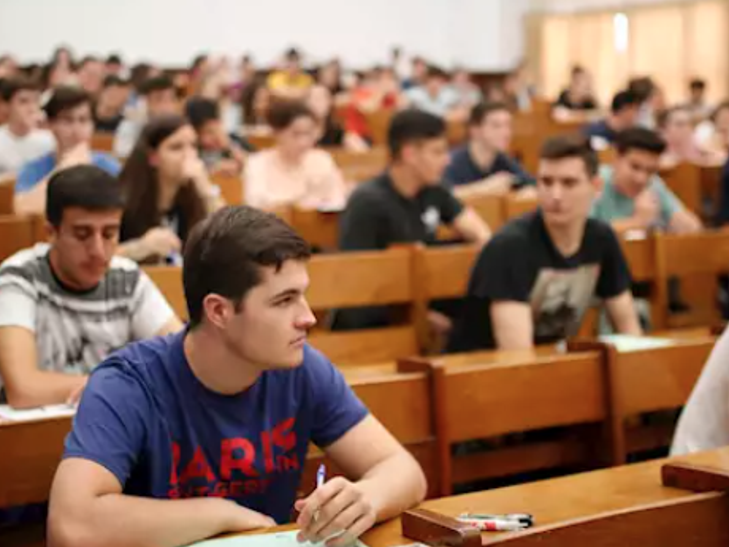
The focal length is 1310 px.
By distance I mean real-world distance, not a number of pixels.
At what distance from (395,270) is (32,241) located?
1404 millimetres

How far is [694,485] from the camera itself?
2.01 meters

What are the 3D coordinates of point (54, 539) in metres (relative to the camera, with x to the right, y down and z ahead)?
(-0.43, 0.37, 1.85)

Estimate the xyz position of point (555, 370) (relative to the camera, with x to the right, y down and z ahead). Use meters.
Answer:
(0.45, 0.23, 3.11)

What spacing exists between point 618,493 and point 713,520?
212 mm

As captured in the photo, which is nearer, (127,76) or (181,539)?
(181,539)

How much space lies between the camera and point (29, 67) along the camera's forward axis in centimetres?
1375

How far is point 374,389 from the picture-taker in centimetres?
285

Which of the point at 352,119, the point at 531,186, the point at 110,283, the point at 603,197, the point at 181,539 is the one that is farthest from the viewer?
the point at 352,119

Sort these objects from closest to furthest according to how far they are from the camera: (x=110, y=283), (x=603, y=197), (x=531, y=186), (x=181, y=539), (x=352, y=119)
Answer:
(x=181, y=539), (x=110, y=283), (x=603, y=197), (x=531, y=186), (x=352, y=119)

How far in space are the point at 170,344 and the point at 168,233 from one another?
204 centimetres

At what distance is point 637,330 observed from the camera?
3.97 metres

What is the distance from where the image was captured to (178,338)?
2.11 m

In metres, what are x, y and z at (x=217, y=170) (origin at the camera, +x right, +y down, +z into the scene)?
(-0.77, -0.54, 6.95)

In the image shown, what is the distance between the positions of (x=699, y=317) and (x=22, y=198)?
2.74 metres

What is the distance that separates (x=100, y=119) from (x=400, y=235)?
566cm

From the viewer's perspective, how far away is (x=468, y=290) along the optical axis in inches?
150

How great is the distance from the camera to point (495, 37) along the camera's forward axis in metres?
17.8

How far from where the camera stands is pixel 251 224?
206 cm

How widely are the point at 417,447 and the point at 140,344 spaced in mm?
966

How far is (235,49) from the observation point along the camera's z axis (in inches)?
686

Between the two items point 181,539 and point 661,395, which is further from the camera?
point 661,395
